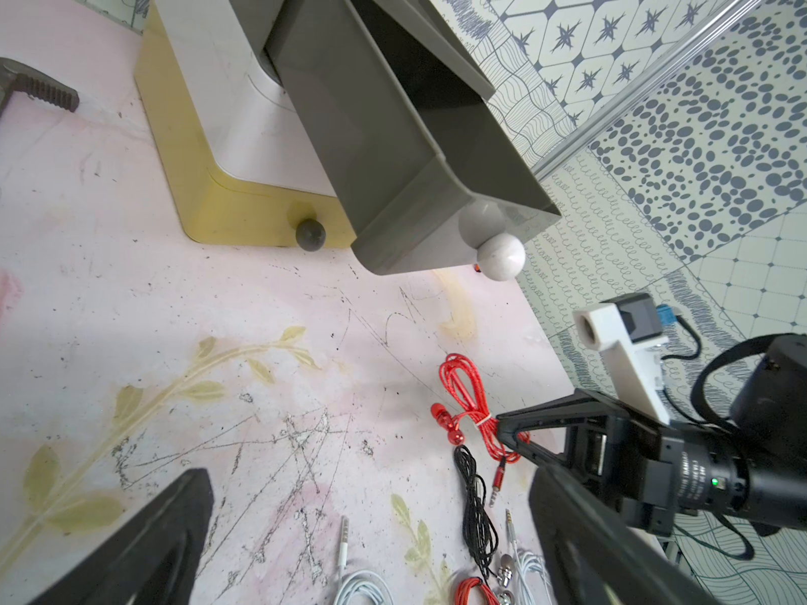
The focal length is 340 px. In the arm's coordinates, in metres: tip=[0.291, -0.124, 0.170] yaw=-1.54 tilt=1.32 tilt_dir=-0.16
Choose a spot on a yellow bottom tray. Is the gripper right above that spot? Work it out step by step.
Yellow bottom tray: at (228, 210)
Spot straight below the gripper: (202, 570)
Offset right in the image ≈ -0.067 m, after correcting for the viewing angle (in raw pixels, the point is right of the landing spot)
Offset up in the image ≈ 0.198 m
Image right, in the arm's axes = (cos(yaw), sin(yaw)) = (cos(-1.54), sin(-1.54)) = (0.031, -1.000)
Image up, in the arm's axes = (-sin(yaw), cos(yaw)) = (1.000, 0.031)
Move = offset right · image right + offset up · image up = -0.067 · (0.031, -1.000) + 0.198 · (1.000, 0.031) = (0.196, 0.073) m
Goal = tip + move = (0.291, -0.124) + (0.196, 0.073) = (0.487, -0.051) m
Length of the move = √(0.196² + 0.073²) = 0.209 m
Lined up (within 0.02 m)? 0.209 ≥ 0.02, so no
